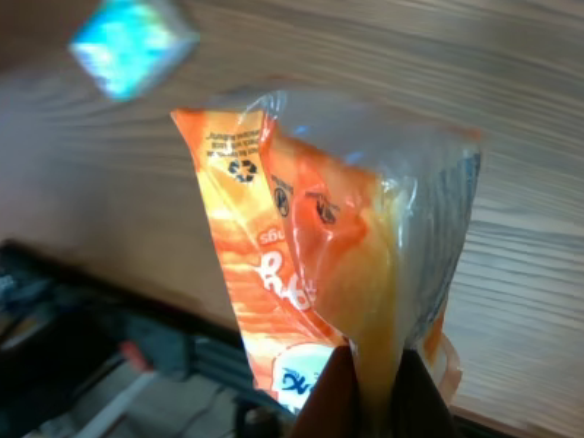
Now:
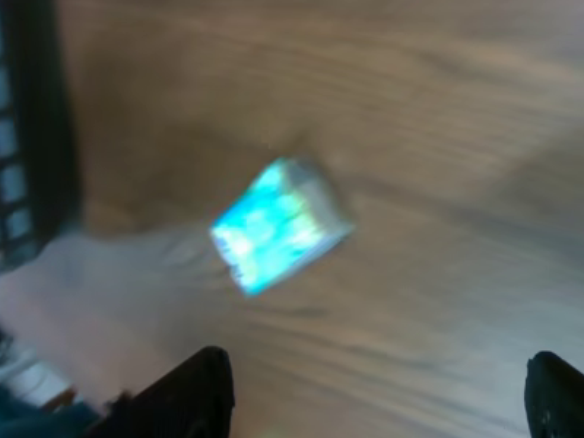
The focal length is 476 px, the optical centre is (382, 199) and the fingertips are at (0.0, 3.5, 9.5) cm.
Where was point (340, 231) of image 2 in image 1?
[191, 37]
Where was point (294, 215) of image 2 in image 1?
[147, 22]
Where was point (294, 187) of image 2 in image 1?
out of view
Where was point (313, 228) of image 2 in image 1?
[165, 33]
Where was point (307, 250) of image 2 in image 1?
[164, 52]
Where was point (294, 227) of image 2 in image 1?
[149, 32]
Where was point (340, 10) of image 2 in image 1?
out of view
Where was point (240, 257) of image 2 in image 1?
[103, 65]
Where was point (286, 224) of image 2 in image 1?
[142, 29]
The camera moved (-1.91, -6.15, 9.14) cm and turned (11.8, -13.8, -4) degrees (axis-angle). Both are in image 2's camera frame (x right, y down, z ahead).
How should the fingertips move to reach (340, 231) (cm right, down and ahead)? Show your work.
Same point in image 1: (191, 37)
Lens distortion: small
With the camera's turn undone = (191, 37) rotated by (-11.8, 13.8, 4) degrees = (328, 139)
Shift in y = 139 - 231 = -92 px
Pixels from centre = 139 - 199 = -60 px
Depth = (focal length * move down - pixels from centre * move ahead) / shift = (476 * (-6.15) - (-60) * 9.14) / (-92) = (-2927.4 - (-548.4)) / (-92) = -2379 / (-92) = 25.9 cm
Right of the camera = (x - centre x) * depth / focal length = (340 - 382) * 25.9 / 476 = -2.3 cm
Down from the camera = (y - centre y) * depth / focal length = (231 - 199) * 25.9 / 476 = 1.7 cm
From the fingertips = (right, down, depth) - fingertips = (-2.3, 1.7, 25.9) - (0.0, 3.5, 9.5) = (-2.3, -1.8, 16.4) cm
Between the fingers? no
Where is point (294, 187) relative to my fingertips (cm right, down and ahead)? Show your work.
Same point in image 1: out of view, so can't triangulate
Depth by eye ≈ 24.7 cm
Right of the camera = (x - centre x) * depth / focal length = (294 - 382) * 24.7 / 476 = -4.6 cm
Down from the camera = (y - centre y) * depth / focal length = (187 - 199) * 24.7 / 476 = -0.6 cm
From the fingertips = (right, down, depth) - fingertips = (-4.6, -0.6, 24.7) - (0.0, 3.5, 9.5) = (-4.6, -4.1, 15.2) cm
Between the fingers? no
